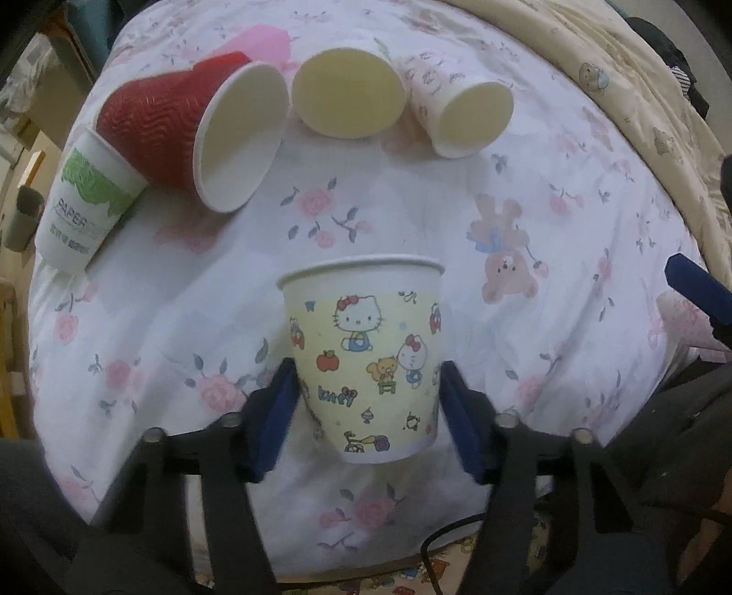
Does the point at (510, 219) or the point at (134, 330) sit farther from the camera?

point at (510, 219)

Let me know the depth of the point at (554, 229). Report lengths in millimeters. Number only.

179

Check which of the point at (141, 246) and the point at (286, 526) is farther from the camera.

point at (141, 246)

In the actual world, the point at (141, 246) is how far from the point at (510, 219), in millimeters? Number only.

250

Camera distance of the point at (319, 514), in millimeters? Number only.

109

